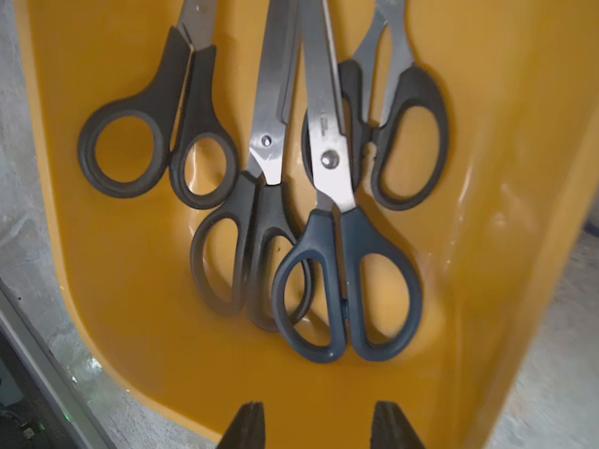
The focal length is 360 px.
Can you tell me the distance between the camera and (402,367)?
158 millimetres

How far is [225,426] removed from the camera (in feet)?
0.487

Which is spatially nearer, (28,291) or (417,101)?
(417,101)

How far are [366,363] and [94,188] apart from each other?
0.139 m

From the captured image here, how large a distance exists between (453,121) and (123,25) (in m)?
0.142

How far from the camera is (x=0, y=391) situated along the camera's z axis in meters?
0.295

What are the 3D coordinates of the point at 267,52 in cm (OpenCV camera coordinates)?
(-1.3, -6.9, 15.2)

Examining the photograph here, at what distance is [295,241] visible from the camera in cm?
16.9

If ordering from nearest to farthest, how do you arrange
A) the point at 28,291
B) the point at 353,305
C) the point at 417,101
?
the point at 417,101 < the point at 353,305 < the point at 28,291

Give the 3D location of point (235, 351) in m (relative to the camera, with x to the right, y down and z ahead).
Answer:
(-0.030, 0.056, 0.177)

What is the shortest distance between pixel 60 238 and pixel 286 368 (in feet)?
0.355

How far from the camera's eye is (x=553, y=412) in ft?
0.480

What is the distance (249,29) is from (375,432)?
15.5 centimetres

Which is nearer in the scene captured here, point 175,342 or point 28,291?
point 175,342

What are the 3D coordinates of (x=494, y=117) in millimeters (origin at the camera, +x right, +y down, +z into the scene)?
(74, -38, 129)

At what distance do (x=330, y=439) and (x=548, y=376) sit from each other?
0.310ft

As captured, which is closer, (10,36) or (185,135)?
(185,135)

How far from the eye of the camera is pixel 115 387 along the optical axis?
0.260m

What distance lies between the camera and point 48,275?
0.948 feet

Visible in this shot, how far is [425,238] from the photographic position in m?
0.150

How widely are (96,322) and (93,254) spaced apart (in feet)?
0.089

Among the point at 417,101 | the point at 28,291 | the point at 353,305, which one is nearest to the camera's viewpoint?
the point at 417,101

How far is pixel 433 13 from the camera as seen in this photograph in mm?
130
